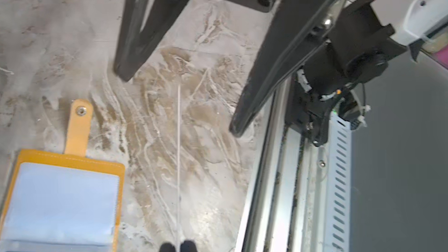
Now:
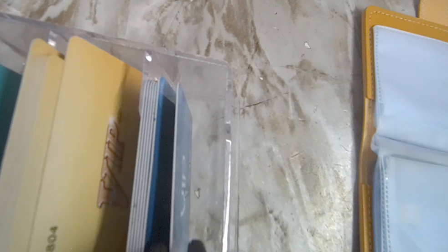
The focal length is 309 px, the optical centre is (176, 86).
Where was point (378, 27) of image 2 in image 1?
[24, 163]
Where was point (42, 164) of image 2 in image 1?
out of view
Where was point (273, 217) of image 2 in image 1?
out of view
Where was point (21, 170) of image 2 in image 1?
out of view
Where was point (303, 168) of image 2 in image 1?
out of view
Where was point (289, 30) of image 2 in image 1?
out of view
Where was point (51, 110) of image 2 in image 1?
out of view
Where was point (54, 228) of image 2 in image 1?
out of view
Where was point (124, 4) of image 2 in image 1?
out of view
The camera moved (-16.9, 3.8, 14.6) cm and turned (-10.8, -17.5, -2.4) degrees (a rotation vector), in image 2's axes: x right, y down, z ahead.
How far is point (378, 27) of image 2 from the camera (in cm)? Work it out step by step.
Same point in image 1: (24, 163)
Lens distortion: small, but non-square pixels can throw off triangulation
Depth by eye ≈ 18.3 cm
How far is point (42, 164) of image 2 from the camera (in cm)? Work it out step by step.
Same point in image 1: out of view, so can't triangulate
Depth by eye ≈ 8.8 cm
